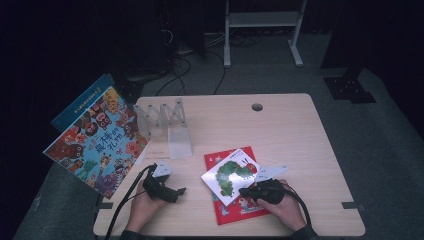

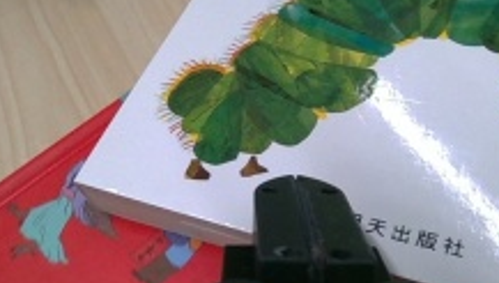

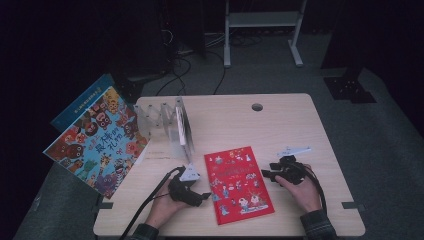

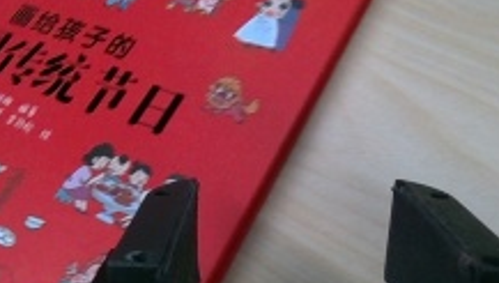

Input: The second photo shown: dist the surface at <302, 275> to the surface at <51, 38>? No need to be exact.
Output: approx. 18 centimeters
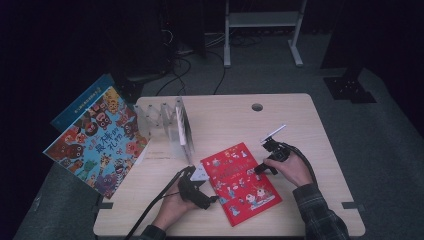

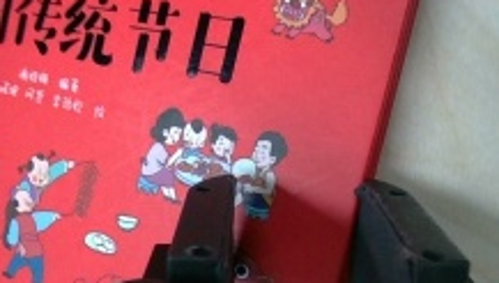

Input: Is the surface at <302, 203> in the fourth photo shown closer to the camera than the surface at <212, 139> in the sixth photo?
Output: no
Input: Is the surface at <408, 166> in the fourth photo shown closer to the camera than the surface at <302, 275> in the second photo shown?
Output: no
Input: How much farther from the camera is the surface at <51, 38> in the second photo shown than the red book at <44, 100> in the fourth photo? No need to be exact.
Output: 5 centimeters
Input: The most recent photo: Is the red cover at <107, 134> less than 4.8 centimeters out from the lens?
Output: no
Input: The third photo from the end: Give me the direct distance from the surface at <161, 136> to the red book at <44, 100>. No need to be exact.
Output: approx. 4 centimeters
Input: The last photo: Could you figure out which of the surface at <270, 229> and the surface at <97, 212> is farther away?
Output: the surface at <97, 212>
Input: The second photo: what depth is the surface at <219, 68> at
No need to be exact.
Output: approx. 16 centimeters
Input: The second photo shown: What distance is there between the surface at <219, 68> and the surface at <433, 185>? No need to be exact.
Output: approx. 8 centimeters
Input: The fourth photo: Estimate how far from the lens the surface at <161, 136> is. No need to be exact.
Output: approx. 14 centimeters
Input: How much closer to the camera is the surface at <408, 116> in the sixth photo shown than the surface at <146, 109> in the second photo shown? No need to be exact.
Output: 5 centimeters
